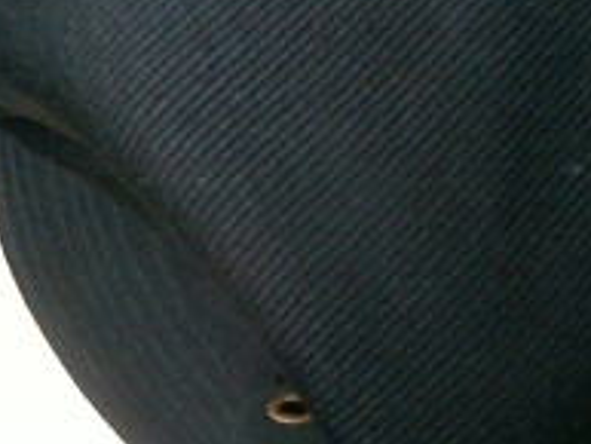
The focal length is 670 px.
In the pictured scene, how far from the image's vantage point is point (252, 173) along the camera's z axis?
6.6 cm

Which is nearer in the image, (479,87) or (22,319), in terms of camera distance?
(479,87)

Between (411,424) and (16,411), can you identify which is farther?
(16,411)

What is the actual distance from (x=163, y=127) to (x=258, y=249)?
1.5 cm

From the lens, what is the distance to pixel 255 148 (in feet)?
0.216

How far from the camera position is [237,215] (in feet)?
0.219

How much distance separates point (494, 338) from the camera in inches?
2.54

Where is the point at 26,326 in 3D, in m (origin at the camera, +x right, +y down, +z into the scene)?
(-0.171, 0.067, 0.425)

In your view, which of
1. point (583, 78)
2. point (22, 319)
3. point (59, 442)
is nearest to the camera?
point (583, 78)

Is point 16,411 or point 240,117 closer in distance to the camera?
point 240,117

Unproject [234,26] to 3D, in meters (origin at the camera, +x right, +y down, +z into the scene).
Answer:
(-0.006, -0.019, 0.065)

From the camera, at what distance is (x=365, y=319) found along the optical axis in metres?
0.066

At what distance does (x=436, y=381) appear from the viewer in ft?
0.214

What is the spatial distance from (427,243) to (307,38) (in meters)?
0.023

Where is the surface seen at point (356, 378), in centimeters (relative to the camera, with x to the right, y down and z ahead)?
(0.6, 1.6, 6.6)

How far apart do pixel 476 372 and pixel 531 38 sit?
3.2 centimetres

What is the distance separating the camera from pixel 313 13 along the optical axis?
64 mm

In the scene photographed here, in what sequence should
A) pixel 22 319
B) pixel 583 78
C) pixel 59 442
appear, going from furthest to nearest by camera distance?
pixel 22 319 → pixel 59 442 → pixel 583 78

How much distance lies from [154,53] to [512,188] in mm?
37

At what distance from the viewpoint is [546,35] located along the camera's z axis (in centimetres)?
6.2

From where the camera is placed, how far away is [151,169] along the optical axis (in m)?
0.069
